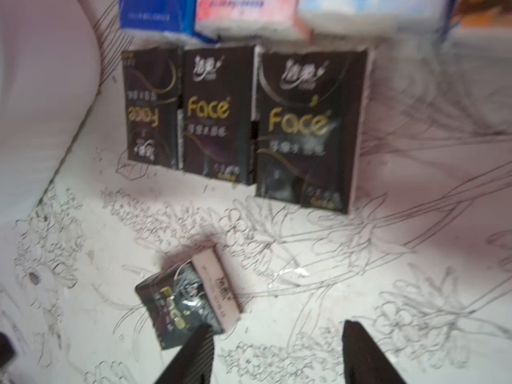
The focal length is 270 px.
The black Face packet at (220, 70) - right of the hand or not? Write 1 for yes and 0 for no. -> 0
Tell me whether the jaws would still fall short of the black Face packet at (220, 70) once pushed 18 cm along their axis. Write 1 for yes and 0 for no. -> 0
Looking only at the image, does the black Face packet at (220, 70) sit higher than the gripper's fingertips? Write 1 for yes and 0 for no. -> 1
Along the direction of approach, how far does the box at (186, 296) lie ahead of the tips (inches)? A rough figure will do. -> 2
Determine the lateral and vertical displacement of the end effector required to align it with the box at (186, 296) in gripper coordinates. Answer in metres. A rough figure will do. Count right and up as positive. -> [-0.06, -0.04]
